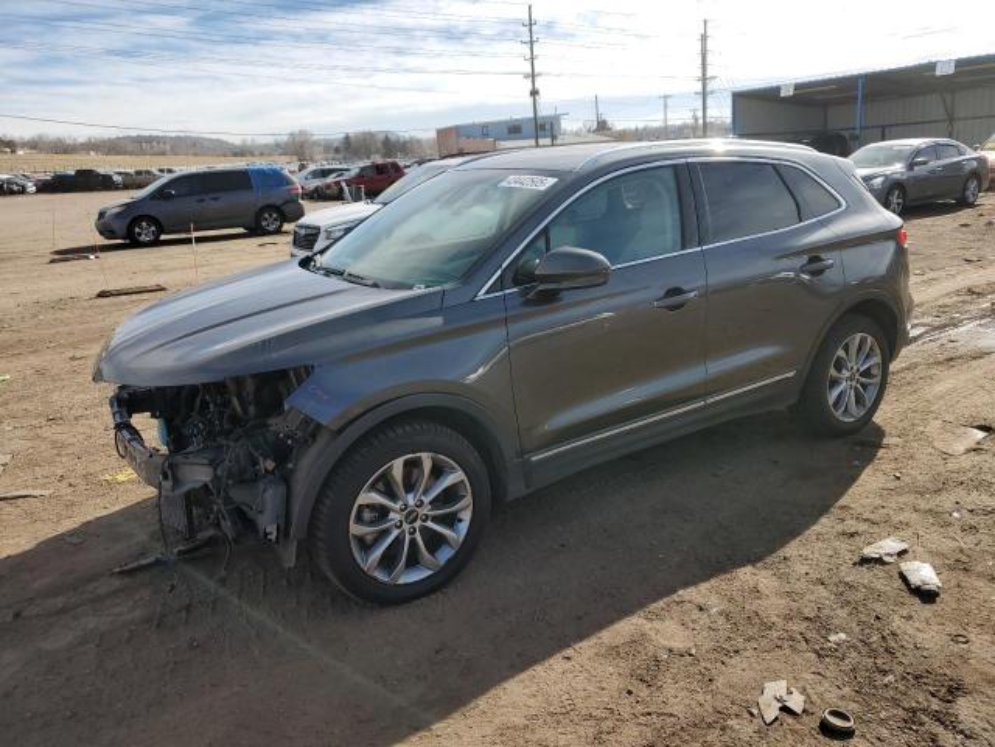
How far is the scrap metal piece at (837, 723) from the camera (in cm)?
265.8
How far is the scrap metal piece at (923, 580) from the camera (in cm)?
346.7
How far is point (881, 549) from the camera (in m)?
3.71
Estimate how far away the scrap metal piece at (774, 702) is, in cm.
280.5
